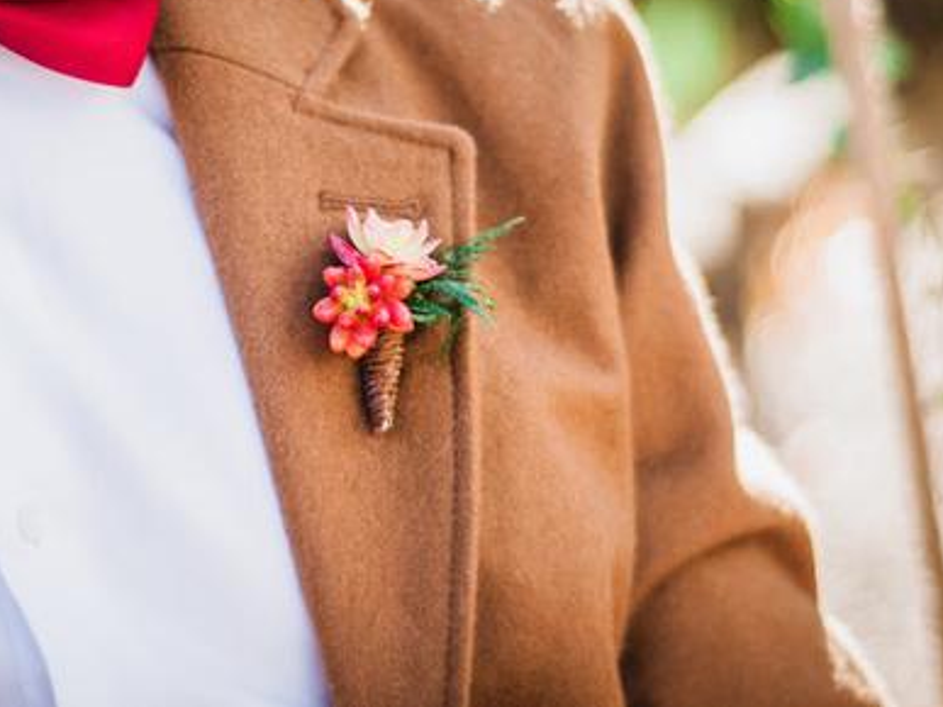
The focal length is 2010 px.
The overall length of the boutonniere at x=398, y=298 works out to 2.5 inches.
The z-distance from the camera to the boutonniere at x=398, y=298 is 20.8 inches.
